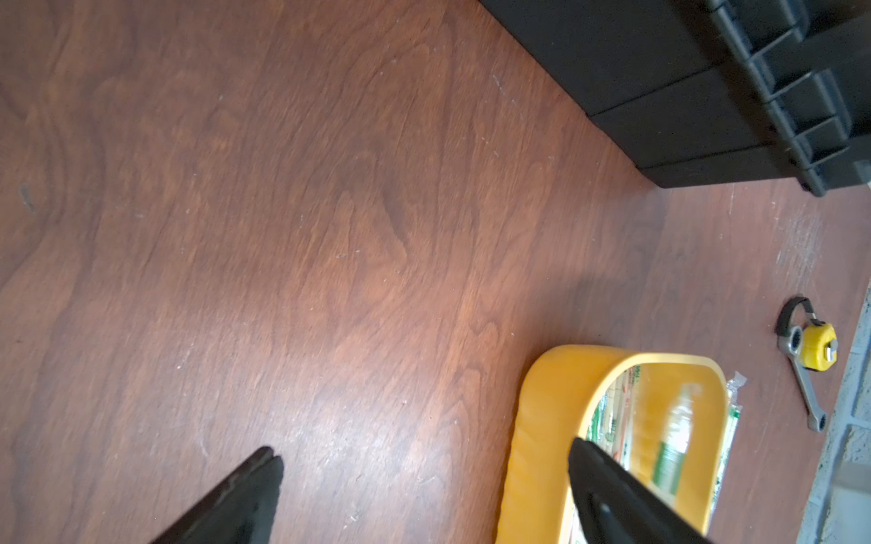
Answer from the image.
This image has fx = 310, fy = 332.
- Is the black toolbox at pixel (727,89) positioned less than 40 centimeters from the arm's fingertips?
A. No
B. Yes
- B.
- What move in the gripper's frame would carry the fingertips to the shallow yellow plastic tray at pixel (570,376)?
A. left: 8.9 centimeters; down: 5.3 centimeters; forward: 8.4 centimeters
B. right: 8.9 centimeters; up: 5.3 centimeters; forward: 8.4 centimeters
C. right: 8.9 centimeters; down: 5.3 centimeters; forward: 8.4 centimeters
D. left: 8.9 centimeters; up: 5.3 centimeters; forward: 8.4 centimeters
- C.
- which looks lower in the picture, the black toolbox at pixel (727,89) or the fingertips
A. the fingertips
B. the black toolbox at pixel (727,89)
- A.
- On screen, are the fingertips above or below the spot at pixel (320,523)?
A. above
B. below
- A.
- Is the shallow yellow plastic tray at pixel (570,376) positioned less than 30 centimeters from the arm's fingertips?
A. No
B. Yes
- B.
